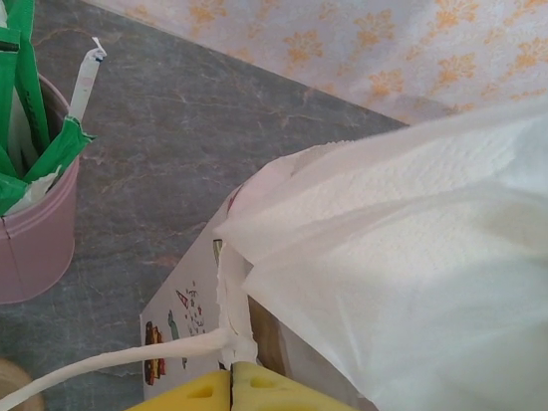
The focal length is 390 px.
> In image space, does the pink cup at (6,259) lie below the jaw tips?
No.
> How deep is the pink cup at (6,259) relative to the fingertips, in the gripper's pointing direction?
The pink cup at (6,259): 12.9 centimetres.
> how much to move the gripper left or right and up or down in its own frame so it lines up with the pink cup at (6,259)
Go 13.6 centimetres to the left and 3.8 centimetres down.
